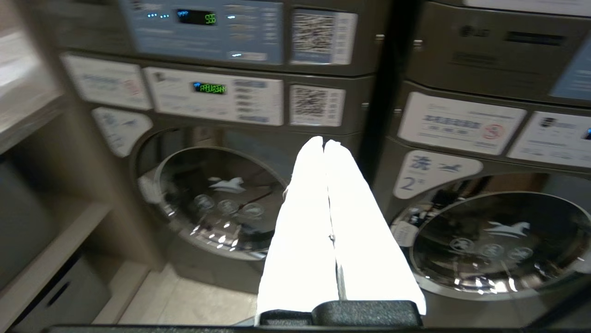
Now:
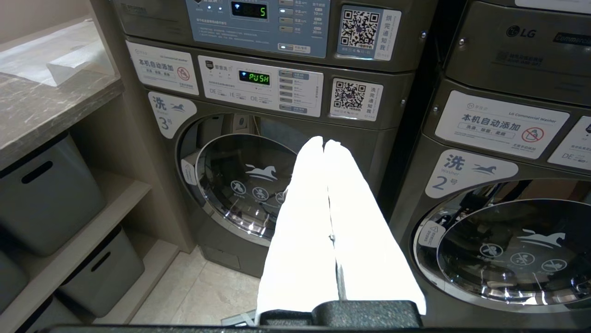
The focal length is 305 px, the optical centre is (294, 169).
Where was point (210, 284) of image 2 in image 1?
[184, 302]
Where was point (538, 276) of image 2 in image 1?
[506, 264]
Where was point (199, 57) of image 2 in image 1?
[147, 69]
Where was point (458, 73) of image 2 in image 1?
[417, 75]
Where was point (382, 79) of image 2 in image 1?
[342, 84]
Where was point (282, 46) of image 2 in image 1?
[235, 54]
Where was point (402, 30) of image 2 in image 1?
[359, 33]
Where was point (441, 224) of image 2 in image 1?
[412, 223]
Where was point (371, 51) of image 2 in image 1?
[329, 55]
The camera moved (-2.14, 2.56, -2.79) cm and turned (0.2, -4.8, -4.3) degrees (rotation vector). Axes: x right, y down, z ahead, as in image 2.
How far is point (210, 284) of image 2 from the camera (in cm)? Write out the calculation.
Same point in image 1: (184, 302)
Lens distortion: small
Without the rotation = (184, 302) rotated by (-0.2, 4.8, 4.3) degrees = (203, 292)
Disparity in y = 292 - 284 = 8 px, too small to triangulate
Depth: about 127.1 cm
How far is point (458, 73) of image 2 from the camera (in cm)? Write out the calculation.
Same point in image 1: (417, 75)
Lens distortion: small
Without the rotation = (417, 75) rotated by (-0.2, 4.8, 4.3) degrees = (455, 83)
Disparity in y = 83 - 73 = 10 px
Pixels from centre = 83 - 169 = -86 px
Depth = (focal length * move down - pixels from centre * move ahead) / disparity = (305 * 2.56 - (-86) * (-2.79)) / 10 = (780.8 - 239.94) / 10 = 540.86 / 10 = 54.1 cm
